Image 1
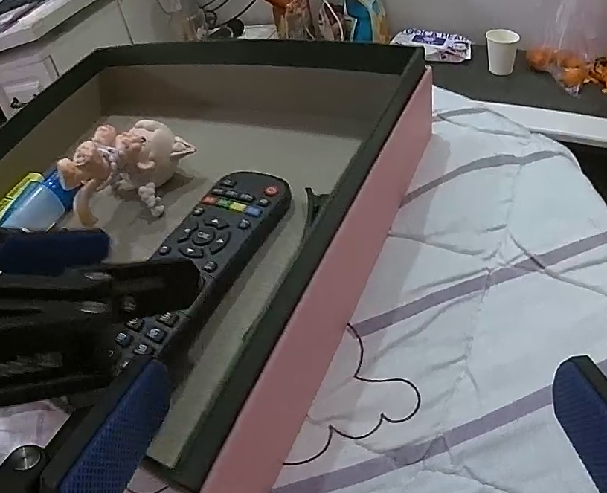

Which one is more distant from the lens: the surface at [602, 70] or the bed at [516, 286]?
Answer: The surface at [602, 70].
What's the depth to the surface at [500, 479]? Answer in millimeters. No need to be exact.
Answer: About 132 millimetres.
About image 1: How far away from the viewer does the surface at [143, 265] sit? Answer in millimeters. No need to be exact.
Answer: About 137 millimetres.
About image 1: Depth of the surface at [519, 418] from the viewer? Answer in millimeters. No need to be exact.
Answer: About 145 millimetres.
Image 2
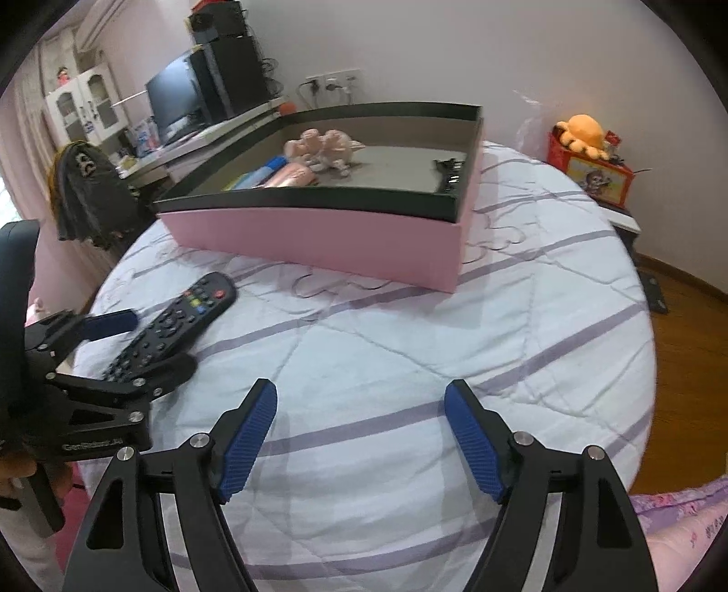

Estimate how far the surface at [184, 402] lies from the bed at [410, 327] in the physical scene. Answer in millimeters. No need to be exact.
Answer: About 134 millimetres.
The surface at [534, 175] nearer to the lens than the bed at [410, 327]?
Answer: No.
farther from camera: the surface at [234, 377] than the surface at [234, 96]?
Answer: No.
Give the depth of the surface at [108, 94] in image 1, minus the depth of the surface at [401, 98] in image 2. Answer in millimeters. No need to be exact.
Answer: -526 millimetres.
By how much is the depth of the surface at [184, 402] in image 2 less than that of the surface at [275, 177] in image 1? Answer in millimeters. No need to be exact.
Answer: 111 millimetres.
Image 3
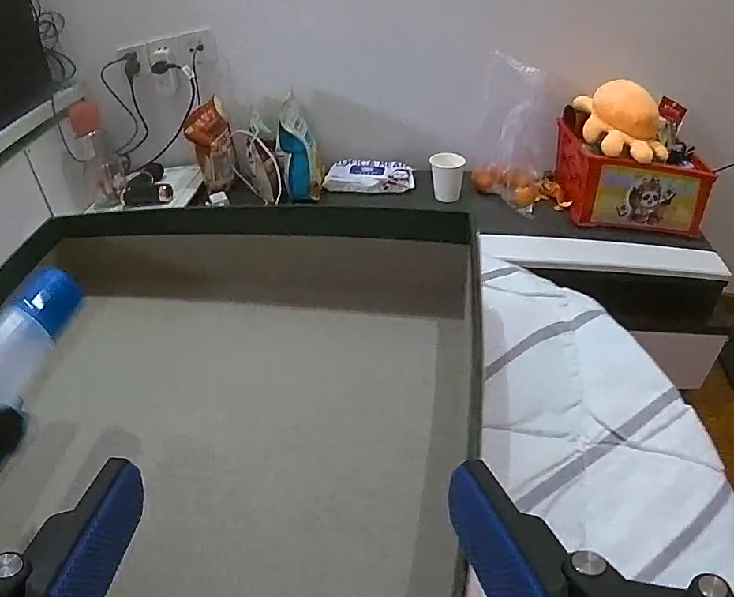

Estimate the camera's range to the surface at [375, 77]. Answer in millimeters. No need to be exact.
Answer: About 997 millimetres.
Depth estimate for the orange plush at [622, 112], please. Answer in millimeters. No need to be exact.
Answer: About 809 millimetres.
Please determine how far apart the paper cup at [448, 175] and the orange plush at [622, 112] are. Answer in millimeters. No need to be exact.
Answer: About 392 millimetres.
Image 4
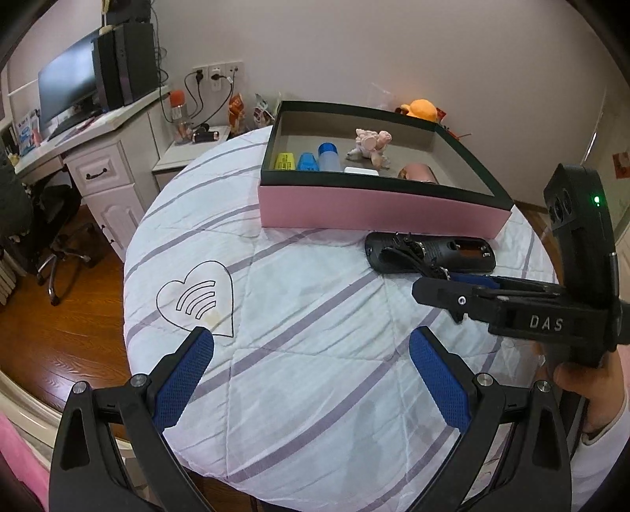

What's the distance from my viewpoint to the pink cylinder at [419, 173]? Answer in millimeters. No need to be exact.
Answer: About 229 millimetres.
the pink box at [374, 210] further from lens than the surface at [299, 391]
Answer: Yes.
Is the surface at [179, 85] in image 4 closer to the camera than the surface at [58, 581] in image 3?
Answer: No.
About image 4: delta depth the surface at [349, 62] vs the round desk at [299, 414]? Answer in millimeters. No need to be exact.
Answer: About 742 millimetres.
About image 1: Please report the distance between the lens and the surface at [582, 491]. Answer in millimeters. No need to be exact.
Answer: About 120 millimetres.
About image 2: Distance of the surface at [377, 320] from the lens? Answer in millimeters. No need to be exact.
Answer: About 148 millimetres.
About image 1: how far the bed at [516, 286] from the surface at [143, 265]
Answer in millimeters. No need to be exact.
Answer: About 149 millimetres.
